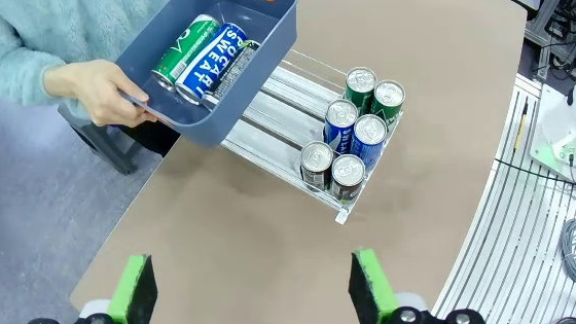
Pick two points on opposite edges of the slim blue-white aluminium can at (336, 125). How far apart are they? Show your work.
Actual size ≈ 4.6 cm
Endpoints: (325, 123), (353, 128)
Apparent size = √((353 - 325)² + (128 - 123)²) = 28 px
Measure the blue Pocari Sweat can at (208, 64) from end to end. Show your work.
Actual size ≈ 15.0 cm
Endpoints: (183, 97), (238, 27)
Apparent size = √((238 - 183)² + (97 - 27)²) = 89 px
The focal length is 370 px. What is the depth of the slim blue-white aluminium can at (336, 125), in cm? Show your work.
Distance = focal length × actual size / apparent size = 370 × 4.6 / 28 = 60.8 cm
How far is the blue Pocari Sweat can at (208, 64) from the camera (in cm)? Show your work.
Distance = focal length × actual size / apparent size = 370 × 15.0 / 89 = 62.4 cm
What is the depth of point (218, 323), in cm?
60.1
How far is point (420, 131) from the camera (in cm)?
68.8
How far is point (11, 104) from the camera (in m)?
2.137
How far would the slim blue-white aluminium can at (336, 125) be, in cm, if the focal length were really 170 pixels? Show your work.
Distance = focal length × actual size / apparent size = 170 × 4.6 / 28 = 27.9 cm
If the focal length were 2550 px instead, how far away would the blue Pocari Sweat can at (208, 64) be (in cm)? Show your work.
Distance = focal length × actual size / apparent size = 2550 × 15.0 / 89 = 429.8 cm
